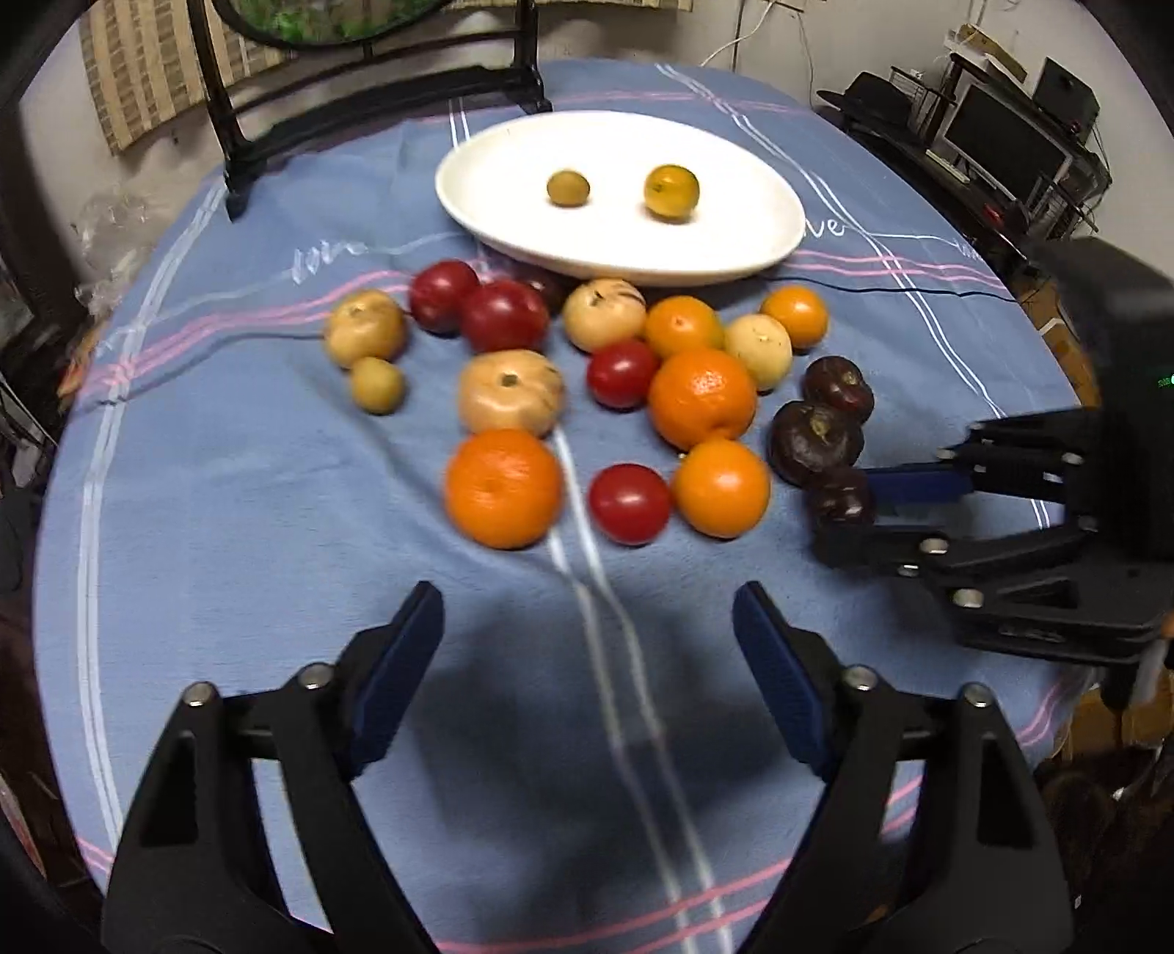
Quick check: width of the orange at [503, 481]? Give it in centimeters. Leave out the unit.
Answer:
4.3
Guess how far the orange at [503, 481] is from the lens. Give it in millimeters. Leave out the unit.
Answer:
155
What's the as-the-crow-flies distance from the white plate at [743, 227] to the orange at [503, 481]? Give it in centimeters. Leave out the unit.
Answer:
25.5
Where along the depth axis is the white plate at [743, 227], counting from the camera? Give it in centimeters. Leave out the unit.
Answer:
27.6
